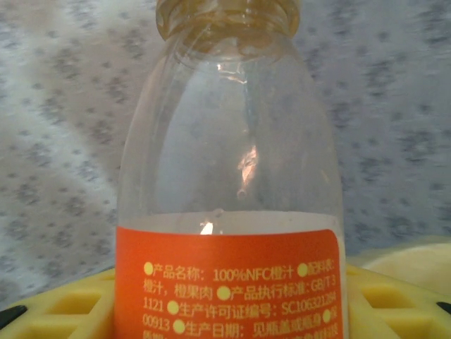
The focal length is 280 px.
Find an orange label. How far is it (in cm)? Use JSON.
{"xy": [185, 286], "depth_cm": 5.4}
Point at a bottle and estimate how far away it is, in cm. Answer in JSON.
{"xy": [230, 240], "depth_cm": 5.6}
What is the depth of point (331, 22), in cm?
34.2
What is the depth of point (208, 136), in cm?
7.4
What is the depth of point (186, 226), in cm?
6.1
